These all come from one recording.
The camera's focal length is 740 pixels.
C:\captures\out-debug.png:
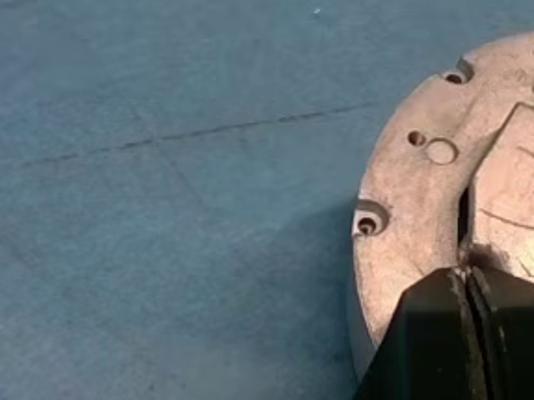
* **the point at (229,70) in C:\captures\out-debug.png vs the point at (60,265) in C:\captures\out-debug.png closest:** The point at (60,265) in C:\captures\out-debug.png
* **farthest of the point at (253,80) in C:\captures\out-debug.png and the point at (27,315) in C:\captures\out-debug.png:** The point at (253,80) in C:\captures\out-debug.png
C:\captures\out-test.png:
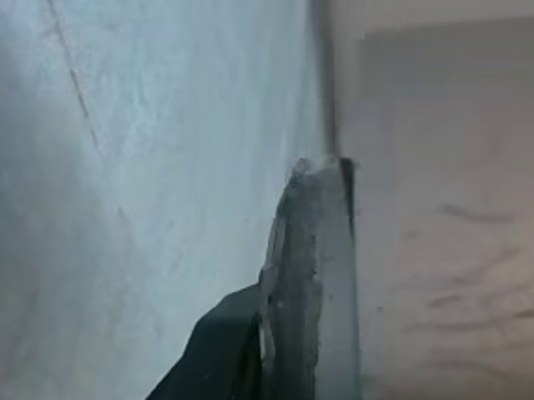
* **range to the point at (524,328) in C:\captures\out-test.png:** 6.3 cm
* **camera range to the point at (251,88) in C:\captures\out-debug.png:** 17.5 cm
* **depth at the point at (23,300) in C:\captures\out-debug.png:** 13.5 cm
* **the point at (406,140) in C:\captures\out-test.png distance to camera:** 7.5 cm
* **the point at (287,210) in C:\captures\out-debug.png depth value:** 15.6 cm
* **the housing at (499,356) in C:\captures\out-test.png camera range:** 6.2 cm
